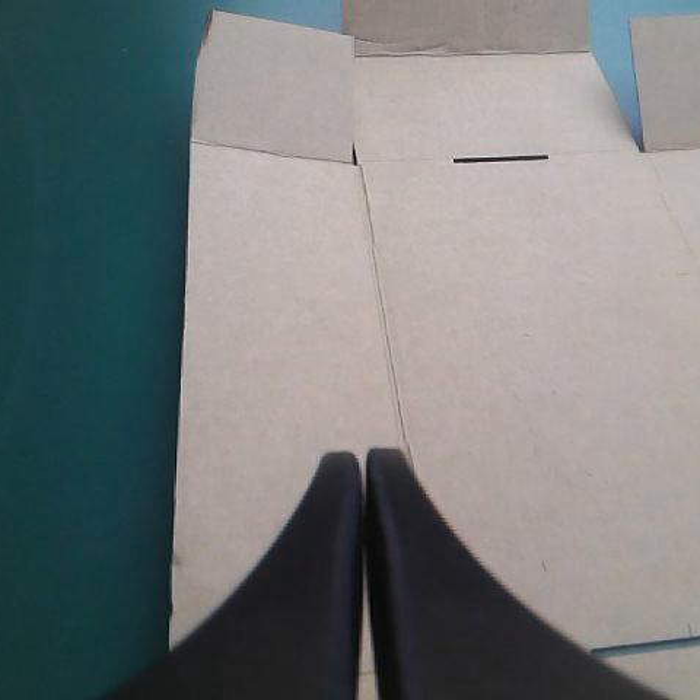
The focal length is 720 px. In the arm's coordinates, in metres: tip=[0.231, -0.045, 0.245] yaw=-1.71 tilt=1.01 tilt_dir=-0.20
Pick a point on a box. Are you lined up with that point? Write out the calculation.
Box: at (524, 323)
Spot straight below the gripper: (325, 692)
Gap right in the picture ≈ 0.095 m
Gap up in the picture ≈ 0.157 m
Picture right, in the arm's axes = (cos(yaw), sin(yaw)) = (cos(-1.71), sin(-1.71)) = (-0.139, -0.990)
Picture up, in the arm's axes = (-sin(yaw), cos(yaw)) = (0.990, -0.139)
Move = gap right × picture right + gap up × picture up = 0.095 × (-0.139, -0.990) + 0.157 × (0.990, -0.139) = (0.142, -0.116) m
Goal = tip + move = (0.231, -0.045) + (0.142, -0.116) = (0.373, -0.161) m
Length of the move = √(0.142² + (-0.116)²) = 0.183 m
Lined up (within 0.02 m)? 0.183 ≥ 0.02, so no
